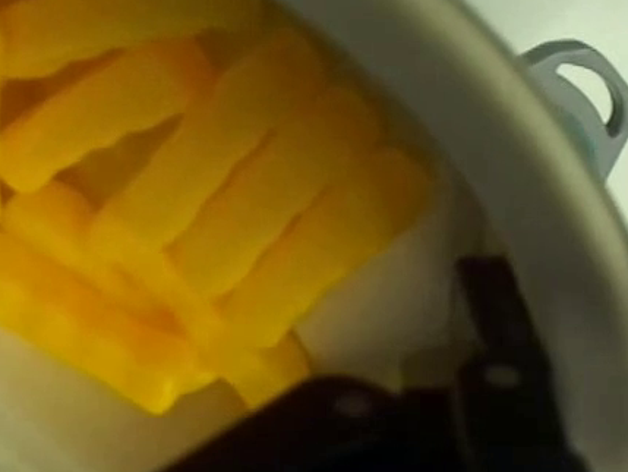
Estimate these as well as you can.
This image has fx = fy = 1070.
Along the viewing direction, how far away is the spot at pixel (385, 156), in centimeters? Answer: 16 centimeters from the camera.
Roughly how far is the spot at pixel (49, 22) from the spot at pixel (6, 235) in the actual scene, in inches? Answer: Close to 2 inches.
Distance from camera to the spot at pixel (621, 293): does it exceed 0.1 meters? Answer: Yes.
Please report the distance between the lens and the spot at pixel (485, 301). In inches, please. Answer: I'd estimate 6 inches.
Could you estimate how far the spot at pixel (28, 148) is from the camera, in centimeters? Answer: The spot at pixel (28, 148) sits about 18 centimeters away.
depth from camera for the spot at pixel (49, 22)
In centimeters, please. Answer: It's 16 centimeters away.
